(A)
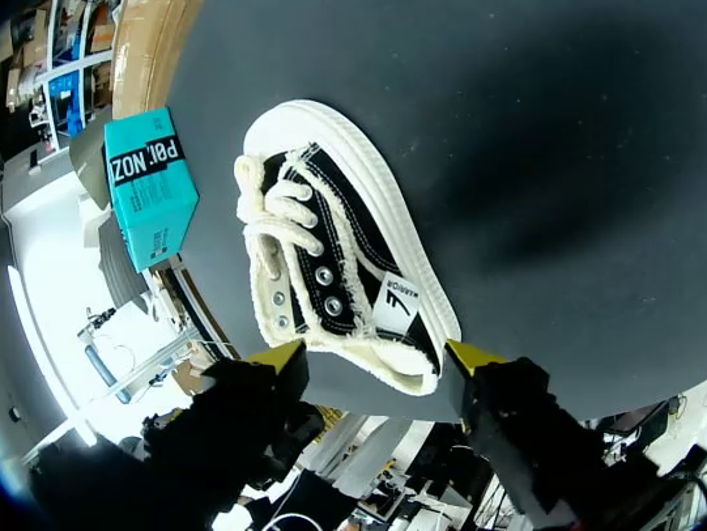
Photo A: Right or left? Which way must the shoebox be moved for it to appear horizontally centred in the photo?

right

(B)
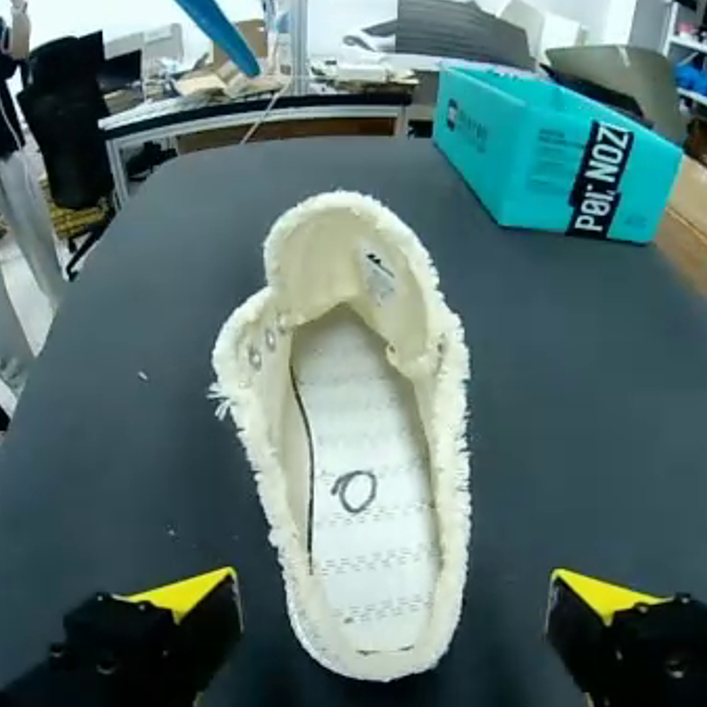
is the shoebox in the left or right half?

right

